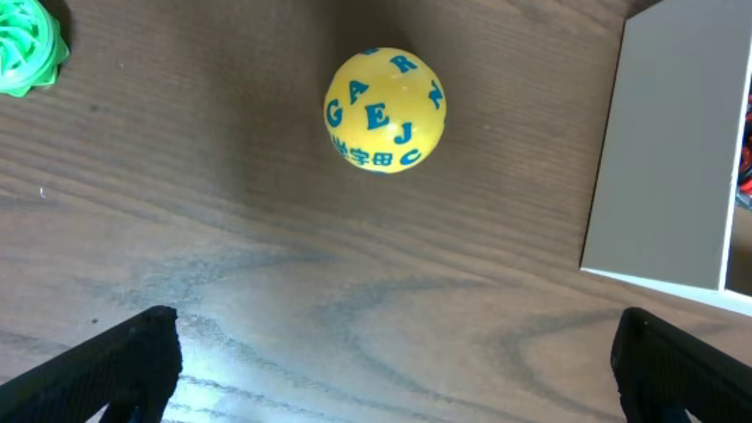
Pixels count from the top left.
With x increasing rightward in the image, would sorting the list [the green ridged toy, the smooth yellow ball] by descending x leave it unchanged?
No

Suppose someone nudged the green ridged toy farther from the gripper. In the camera's view, would it shift left or right?
Left

